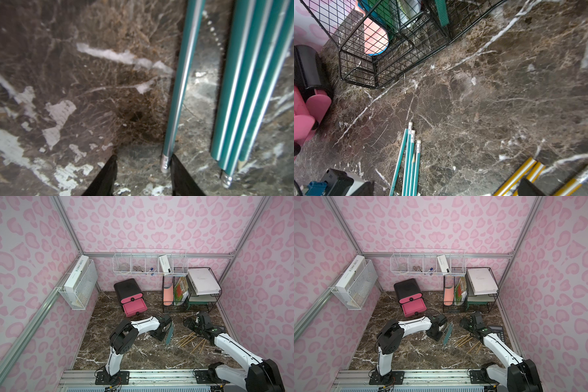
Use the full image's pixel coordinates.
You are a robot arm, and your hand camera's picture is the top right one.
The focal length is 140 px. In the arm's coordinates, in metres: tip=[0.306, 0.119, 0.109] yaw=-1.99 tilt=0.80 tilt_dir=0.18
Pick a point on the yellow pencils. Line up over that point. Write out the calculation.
Yellow pencils: pixel (503, 190)
Spot straight below the gripper: (480, 165)
Offset right in the image ≈ 0.026 m
Offset up in the image ≈ -0.024 m
Image right, in the arm's axes = (cos(yaw), sin(yaw)) = (cos(-1.99), sin(-1.99)) = (-0.407, -0.913)
Image up, in the arm's axes = (-sin(yaw), cos(yaw)) = (0.913, -0.407)
Move = offset right × image right + offset up × image up = 0.026 × (-0.407, -0.913) + (-0.024) × (0.913, -0.407) = (-0.032, -0.014) m
Target = tip + move = (0.306, 0.119) + (-0.032, -0.014) = (0.274, 0.105) m
Distance to move = √((-0.032)² + (-0.014)²) = 0.035 m
Lined up already (within 0.02 m)? 0.035 ≥ 0.02, so no
